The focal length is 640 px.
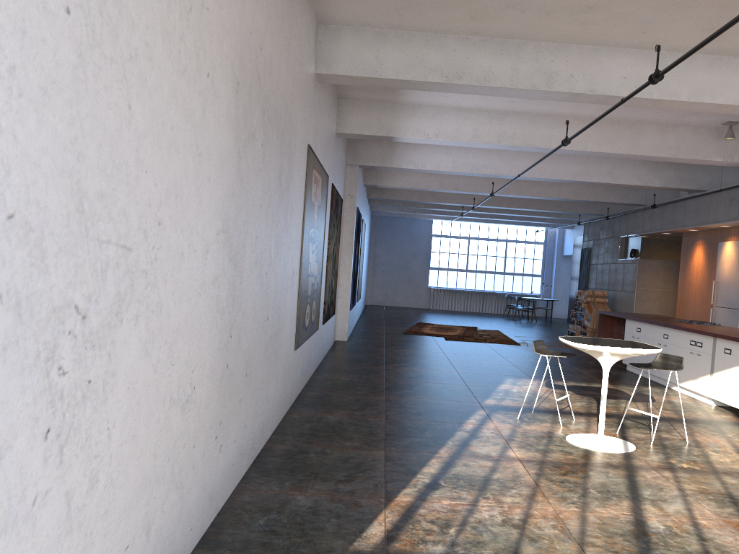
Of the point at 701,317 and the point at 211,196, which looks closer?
the point at 211,196

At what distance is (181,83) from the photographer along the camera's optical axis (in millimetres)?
2567

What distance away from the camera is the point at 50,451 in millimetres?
1728

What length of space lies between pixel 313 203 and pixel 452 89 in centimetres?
199

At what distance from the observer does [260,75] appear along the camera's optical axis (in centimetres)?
402

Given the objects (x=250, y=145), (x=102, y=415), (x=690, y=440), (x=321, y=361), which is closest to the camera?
(x=102, y=415)

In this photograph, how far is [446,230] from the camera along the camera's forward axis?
25.7 metres

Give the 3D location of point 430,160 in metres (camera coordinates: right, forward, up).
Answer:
(0.66, 12.48, 2.55)

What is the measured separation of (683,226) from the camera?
12.9 m

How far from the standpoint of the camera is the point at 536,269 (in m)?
25.9

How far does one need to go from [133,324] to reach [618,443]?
4.96m

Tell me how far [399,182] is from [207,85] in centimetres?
1257

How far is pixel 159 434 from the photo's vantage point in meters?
2.59

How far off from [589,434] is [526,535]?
2791 millimetres

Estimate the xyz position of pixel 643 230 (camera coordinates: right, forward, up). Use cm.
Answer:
(575, 1490, 141)

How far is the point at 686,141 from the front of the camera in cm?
966

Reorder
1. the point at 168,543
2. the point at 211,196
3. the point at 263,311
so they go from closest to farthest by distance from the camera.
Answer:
the point at 168,543 < the point at 211,196 < the point at 263,311

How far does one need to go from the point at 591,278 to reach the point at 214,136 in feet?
54.5

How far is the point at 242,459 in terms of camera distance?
430cm

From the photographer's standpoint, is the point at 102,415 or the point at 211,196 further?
the point at 211,196

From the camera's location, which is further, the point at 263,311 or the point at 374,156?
the point at 374,156

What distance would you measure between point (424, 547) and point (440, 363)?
6.98m

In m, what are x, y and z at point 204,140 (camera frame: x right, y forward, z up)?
(-0.88, 2.94, 0.69)
